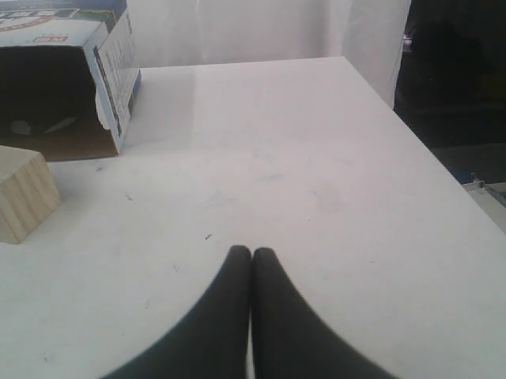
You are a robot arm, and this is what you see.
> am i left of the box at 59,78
No
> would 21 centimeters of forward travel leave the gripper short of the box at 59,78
Yes
